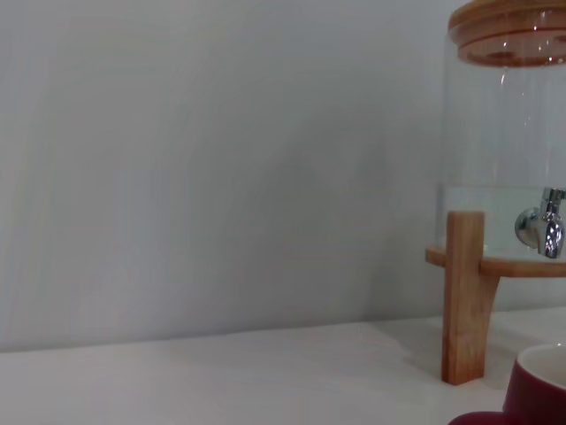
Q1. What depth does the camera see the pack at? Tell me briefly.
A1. I can't see the pack here.

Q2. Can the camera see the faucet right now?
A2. yes

